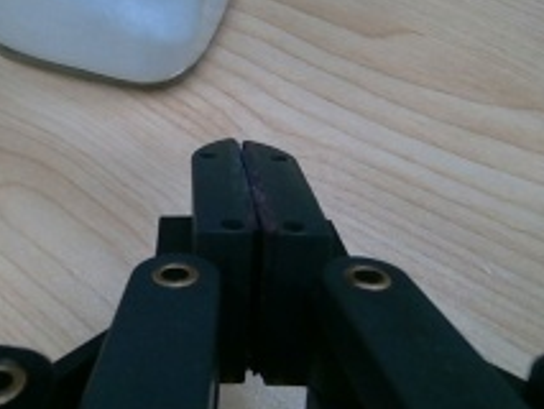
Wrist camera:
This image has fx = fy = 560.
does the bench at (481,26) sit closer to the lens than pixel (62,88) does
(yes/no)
No
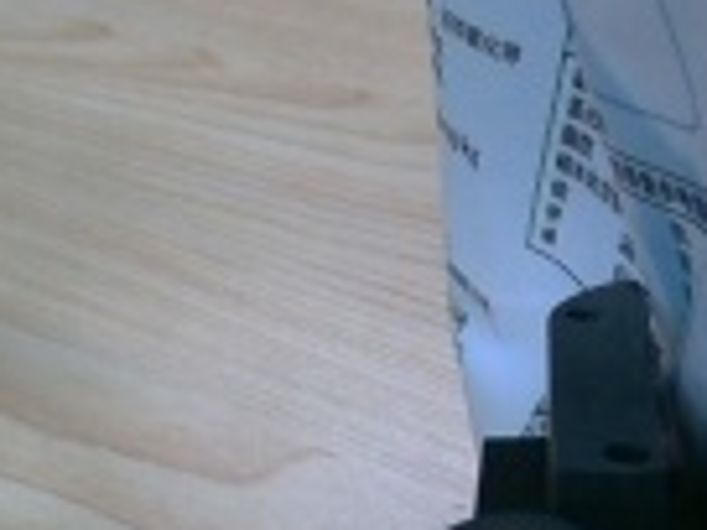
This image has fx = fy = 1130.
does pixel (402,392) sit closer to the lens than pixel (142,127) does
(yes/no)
Yes
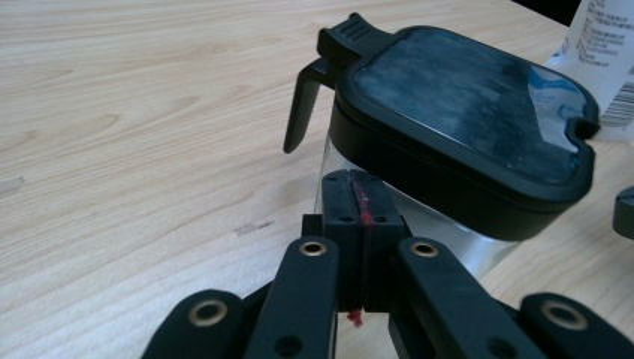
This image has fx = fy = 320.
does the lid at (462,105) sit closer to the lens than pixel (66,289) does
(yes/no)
Yes
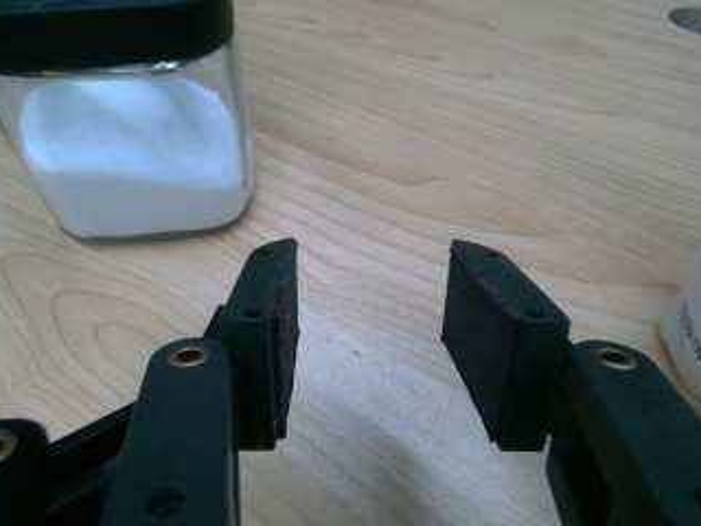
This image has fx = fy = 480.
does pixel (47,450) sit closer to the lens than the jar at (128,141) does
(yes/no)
Yes
